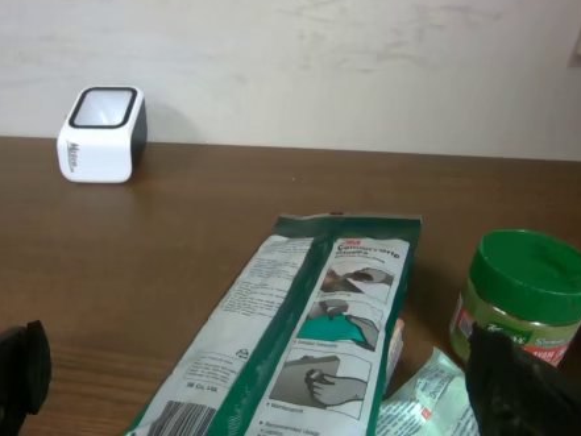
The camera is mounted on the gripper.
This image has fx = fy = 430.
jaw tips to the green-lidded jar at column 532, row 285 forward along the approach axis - 0.129 m.
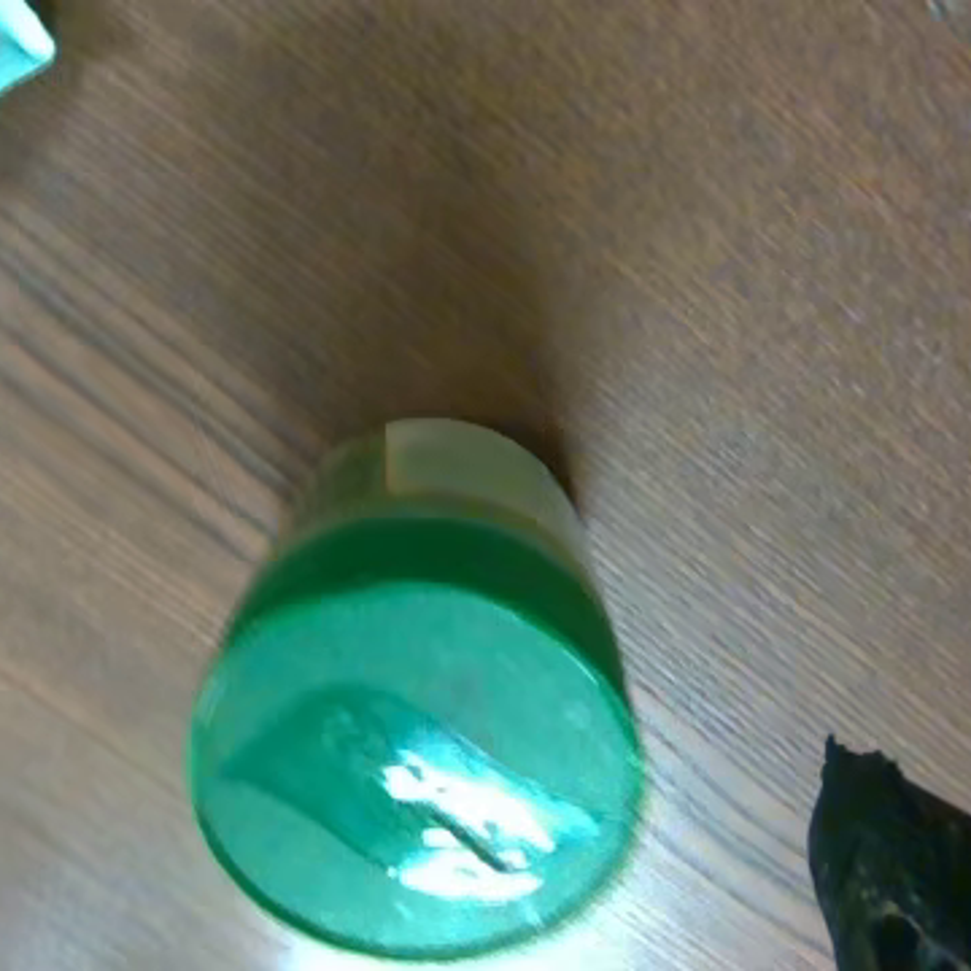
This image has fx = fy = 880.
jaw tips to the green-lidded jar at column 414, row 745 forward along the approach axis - 0.022 m.
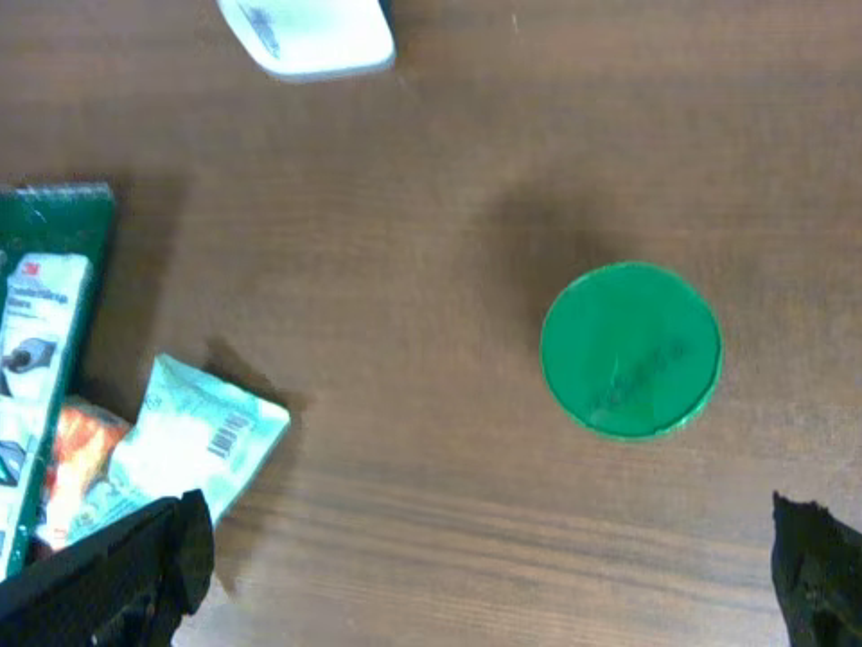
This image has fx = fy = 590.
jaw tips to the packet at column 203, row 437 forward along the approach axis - 0.181 m.
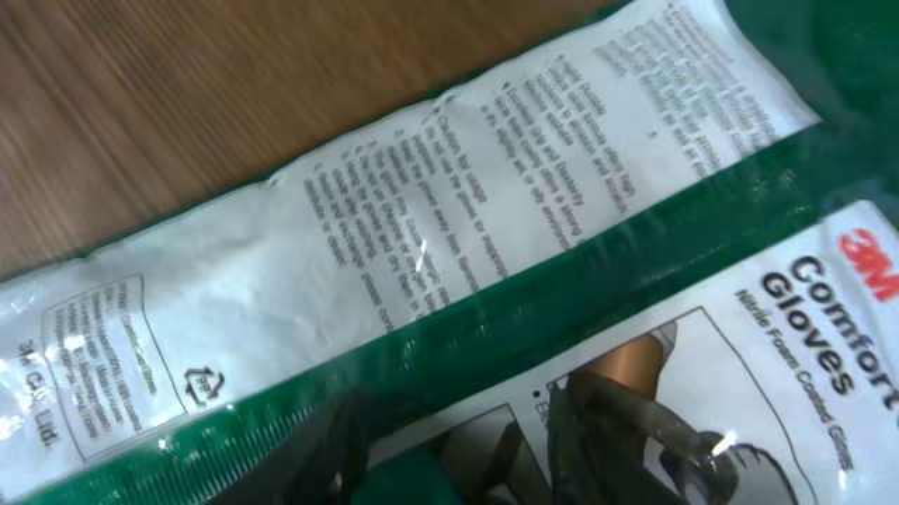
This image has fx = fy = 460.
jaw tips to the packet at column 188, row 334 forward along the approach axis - 0.010 m.
